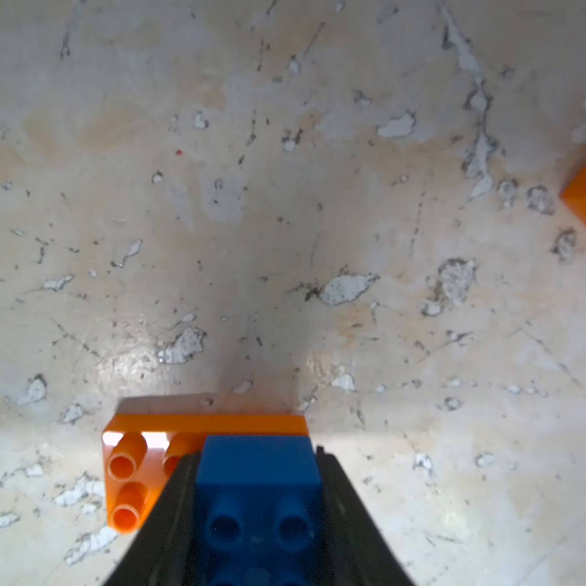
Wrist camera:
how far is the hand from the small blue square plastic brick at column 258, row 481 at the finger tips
2.1 cm.
